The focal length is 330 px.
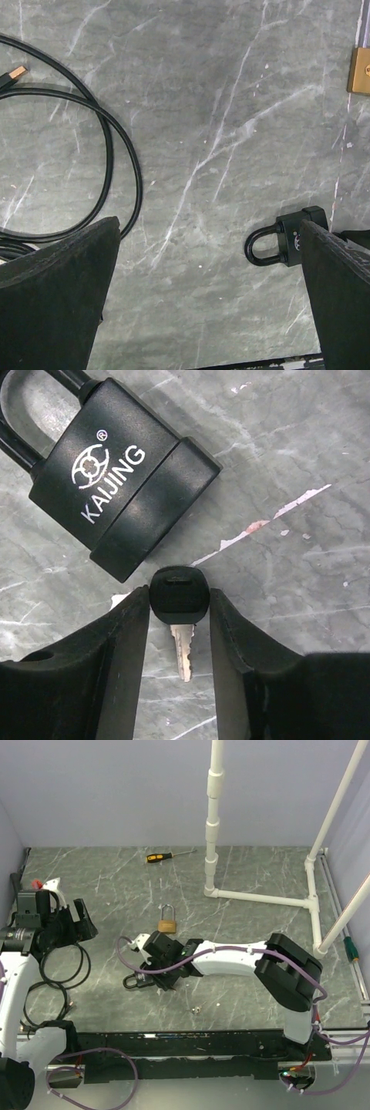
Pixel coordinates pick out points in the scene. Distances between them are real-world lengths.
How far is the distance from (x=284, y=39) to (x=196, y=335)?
0.316 m

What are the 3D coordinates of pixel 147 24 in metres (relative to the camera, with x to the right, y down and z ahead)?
(-0.031, -0.138, 0.293)

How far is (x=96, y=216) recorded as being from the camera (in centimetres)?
31.1

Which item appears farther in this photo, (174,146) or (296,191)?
(296,191)

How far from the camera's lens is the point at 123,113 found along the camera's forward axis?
301mm

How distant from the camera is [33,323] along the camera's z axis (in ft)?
0.286

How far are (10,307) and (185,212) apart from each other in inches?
9.94

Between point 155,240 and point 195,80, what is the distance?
0.156 meters

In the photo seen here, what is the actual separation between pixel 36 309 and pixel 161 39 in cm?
26.3

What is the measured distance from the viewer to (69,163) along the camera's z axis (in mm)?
300

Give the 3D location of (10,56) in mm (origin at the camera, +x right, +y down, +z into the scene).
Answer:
(-136, -101, 278)

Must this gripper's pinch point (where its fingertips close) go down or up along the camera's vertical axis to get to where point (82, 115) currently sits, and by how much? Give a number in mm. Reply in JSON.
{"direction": "up", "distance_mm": 78}

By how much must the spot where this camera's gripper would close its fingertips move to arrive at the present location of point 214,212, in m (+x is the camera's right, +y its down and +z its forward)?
(0.020, 0.009, 0.184)

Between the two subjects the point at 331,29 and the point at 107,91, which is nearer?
the point at 107,91

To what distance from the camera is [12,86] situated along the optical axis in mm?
283

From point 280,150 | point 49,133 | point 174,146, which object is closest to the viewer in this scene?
point 49,133

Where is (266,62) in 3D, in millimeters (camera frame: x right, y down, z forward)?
(80, -119, 318)

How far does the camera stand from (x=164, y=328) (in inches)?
13.54

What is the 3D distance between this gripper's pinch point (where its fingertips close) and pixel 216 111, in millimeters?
191

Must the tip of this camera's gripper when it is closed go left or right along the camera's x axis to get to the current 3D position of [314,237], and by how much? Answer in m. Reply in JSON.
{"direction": "right", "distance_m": 0.037}

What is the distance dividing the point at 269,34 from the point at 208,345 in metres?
0.326

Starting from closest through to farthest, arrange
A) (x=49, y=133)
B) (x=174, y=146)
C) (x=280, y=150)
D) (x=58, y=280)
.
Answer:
(x=58, y=280)
(x=49, y=133)
(x=174, y=146)
(x=280, y=150)

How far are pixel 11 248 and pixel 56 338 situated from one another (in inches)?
8.92

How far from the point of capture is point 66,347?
10.5 centimetres

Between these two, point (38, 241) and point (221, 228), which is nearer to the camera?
point (38, 241)

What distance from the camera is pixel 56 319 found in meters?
0.099

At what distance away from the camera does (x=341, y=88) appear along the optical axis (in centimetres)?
33.7
